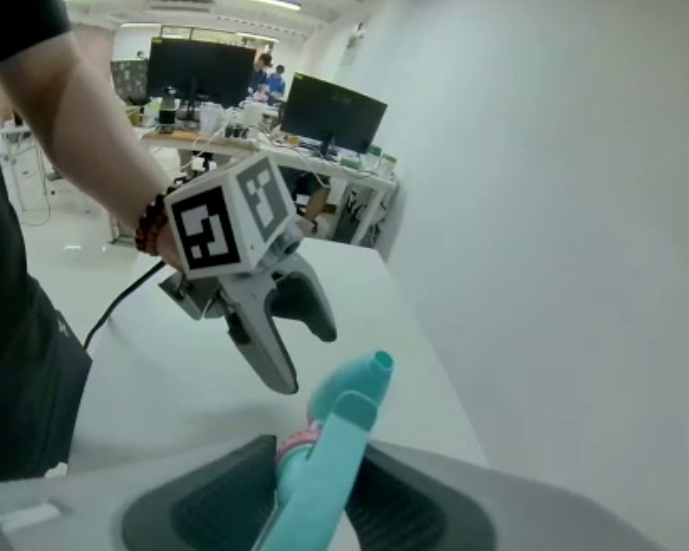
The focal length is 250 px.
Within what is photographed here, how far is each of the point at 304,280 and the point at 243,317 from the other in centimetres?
9.4

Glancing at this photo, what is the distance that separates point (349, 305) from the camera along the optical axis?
522 millimetres

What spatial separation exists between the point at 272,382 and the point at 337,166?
4.972 ft

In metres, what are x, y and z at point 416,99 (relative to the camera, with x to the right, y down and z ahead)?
(0.540, -1.278, 1.680)

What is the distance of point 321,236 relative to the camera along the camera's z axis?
2302mm

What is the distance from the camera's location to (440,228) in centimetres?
143.6

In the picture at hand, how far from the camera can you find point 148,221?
0.21 meters

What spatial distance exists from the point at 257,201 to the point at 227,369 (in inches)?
10.09

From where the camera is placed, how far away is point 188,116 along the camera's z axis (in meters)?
1.22

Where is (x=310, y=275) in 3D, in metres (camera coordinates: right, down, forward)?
(-0.036, 0.000, 0.270)

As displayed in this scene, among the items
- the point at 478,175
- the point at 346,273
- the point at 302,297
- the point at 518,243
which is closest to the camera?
the point at 302,297

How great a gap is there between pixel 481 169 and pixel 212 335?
1385 millimetres

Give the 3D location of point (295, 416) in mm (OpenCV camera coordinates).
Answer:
(-62, 188, 301)

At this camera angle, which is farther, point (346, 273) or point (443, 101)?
point (443, 101)

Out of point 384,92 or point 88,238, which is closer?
point 88,238

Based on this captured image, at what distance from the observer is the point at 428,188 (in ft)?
5.09

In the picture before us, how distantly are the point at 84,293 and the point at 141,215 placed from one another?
1436 mm

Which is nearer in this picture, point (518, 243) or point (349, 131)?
point (518, 243)

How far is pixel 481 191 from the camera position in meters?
1.19

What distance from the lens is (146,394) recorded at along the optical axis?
0.783 feet

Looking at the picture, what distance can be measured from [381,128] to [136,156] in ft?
7.50

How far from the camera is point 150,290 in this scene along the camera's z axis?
35.9cm

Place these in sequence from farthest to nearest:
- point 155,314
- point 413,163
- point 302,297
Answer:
point 413,163
point 155,314
point 302,297
